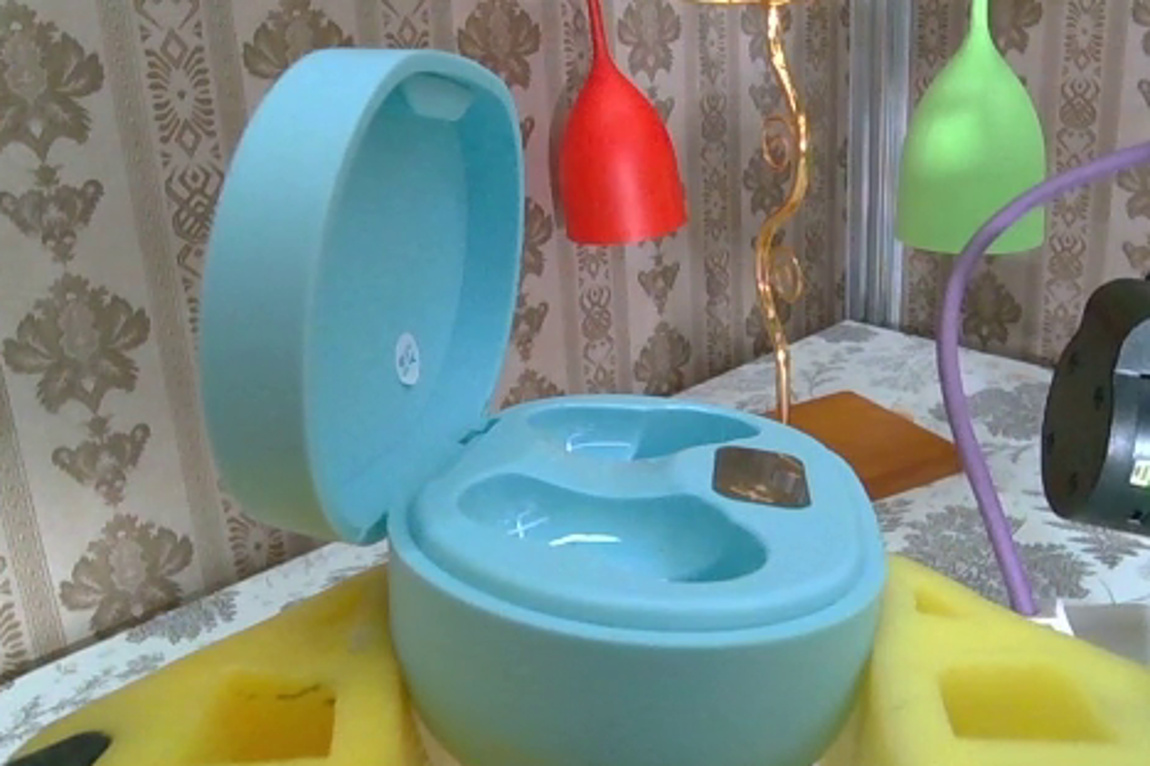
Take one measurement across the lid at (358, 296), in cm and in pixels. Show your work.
Real span ≈ 4.0 cm
Opposite edges: (324, 538), (393, 50)
Span in the image = √((393 − 324)² + (538 − 50)²) = 493 px
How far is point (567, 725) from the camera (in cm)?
6.8
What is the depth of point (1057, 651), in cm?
7.5
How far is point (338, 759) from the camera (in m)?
0.063
